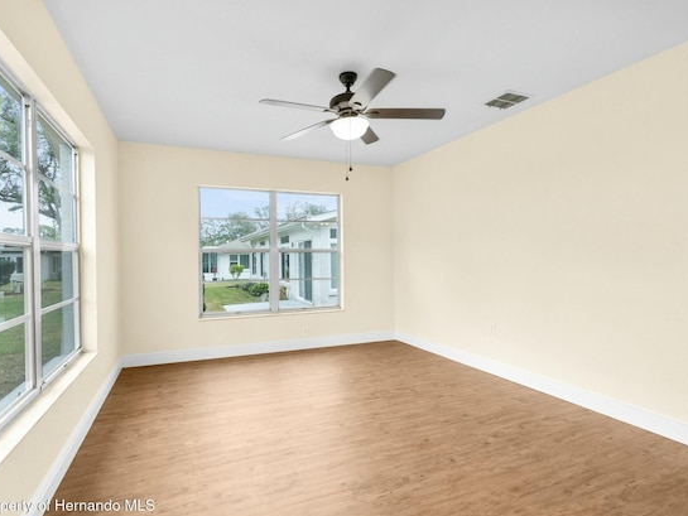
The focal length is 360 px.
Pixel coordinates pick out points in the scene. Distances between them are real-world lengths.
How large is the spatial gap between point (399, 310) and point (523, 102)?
346 cm

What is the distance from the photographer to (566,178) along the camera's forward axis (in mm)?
3549

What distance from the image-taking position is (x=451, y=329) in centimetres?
496

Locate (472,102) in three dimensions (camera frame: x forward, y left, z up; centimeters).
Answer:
(365, -126, 153)

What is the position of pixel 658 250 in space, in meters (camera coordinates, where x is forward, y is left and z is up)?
(2.91, -2.42, 0.06)

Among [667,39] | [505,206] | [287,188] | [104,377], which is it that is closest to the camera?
[667,39]

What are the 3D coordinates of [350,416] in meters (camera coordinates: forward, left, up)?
(3.13, -0.05, -1.37)

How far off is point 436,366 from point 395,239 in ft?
7.42

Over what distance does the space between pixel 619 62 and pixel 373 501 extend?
366 cm

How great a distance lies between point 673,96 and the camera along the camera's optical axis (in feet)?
9.21

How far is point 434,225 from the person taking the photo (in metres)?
5.25

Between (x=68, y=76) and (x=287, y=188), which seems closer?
(x=68, y=76)

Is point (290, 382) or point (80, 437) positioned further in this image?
point (290, 382)

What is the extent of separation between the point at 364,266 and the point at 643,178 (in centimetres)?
368

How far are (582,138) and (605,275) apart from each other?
1.25 meters

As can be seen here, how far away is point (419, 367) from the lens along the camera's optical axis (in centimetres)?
456

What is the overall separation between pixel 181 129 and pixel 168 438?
3223 millimetres

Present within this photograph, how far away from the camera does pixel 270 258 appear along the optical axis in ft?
17.7

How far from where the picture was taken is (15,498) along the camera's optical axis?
160 centimetres

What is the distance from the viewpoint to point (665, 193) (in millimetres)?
2871

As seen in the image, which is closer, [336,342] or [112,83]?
[112,83]

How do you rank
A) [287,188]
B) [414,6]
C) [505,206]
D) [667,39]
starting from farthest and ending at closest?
[287,188]
[505,206]
[667,39]
[414,6]

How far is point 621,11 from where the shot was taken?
7.72ft
